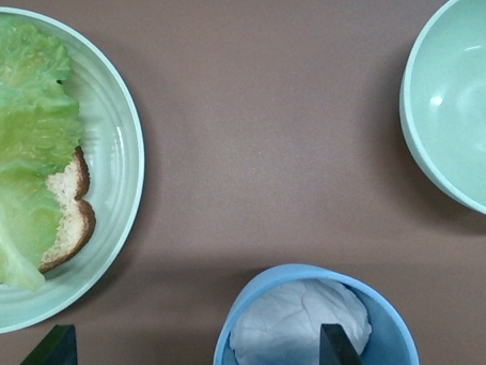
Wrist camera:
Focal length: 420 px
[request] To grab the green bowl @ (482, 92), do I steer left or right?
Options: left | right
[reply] right
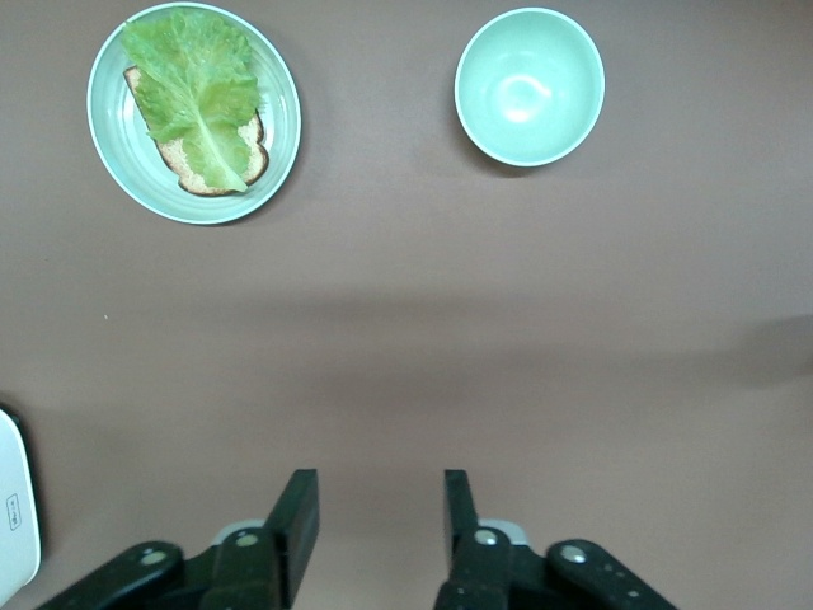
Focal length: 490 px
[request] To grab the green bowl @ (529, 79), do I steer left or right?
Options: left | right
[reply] right
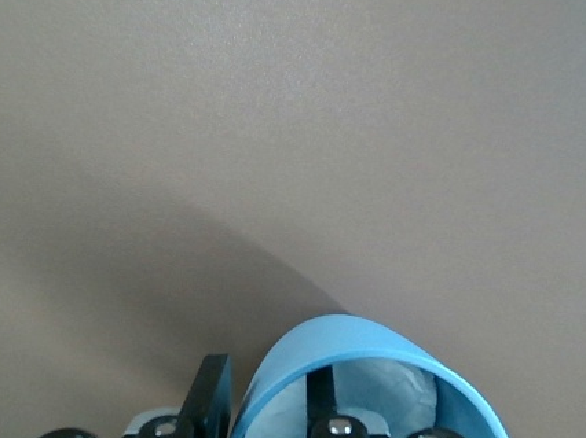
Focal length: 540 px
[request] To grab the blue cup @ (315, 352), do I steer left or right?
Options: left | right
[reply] right
